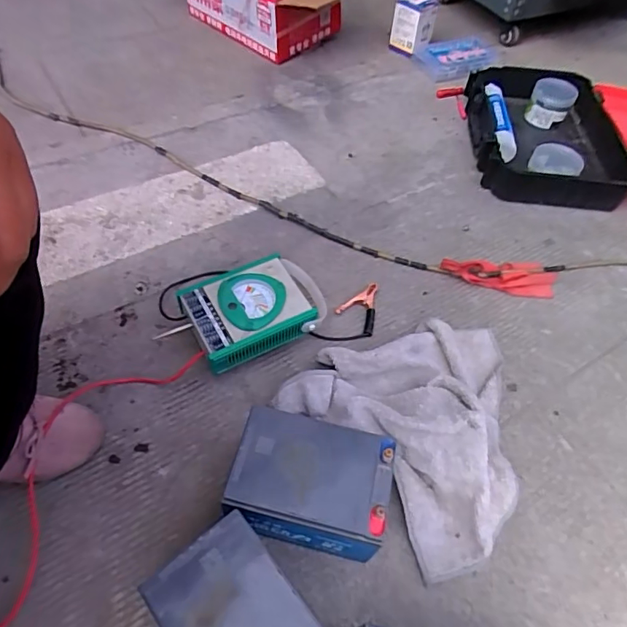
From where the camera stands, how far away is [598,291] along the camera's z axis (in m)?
0.744

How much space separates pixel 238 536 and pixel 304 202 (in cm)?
54.3

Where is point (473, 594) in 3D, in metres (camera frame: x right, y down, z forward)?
(0.162, 0.284, 0.493)

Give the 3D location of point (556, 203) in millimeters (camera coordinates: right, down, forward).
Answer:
(426, -193, 855)

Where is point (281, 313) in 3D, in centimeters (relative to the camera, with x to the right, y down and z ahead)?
(-3.8, 0.0, 59.1)

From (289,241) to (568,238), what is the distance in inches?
18.21

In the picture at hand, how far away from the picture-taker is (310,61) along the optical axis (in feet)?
3.557

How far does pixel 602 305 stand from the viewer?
0.732 m

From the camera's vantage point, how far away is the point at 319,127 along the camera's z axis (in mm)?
926

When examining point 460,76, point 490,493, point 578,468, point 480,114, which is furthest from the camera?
point 460,76

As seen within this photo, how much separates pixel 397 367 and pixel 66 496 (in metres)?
0.394

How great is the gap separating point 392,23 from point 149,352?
39.49 inches

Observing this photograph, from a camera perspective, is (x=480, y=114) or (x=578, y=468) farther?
(x=480, y=114)

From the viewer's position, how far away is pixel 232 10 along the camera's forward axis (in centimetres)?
102.3

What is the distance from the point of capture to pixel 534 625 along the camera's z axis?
482mm

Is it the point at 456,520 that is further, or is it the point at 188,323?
the point at 188,323

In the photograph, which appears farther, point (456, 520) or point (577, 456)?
point (577, 456)

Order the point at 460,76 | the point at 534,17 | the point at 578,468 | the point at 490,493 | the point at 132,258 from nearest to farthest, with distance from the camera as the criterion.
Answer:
1. the point at 490,493
2. the point at 578,468
3. the point at 132,258
4. the point at 460,76
5. the point at 534,17

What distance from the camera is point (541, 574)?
20.09 inches

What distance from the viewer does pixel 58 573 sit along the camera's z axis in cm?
47.5

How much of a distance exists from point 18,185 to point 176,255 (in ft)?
1.805

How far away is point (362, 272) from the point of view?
73.2 centimetres

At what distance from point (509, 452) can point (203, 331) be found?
395 millimetres
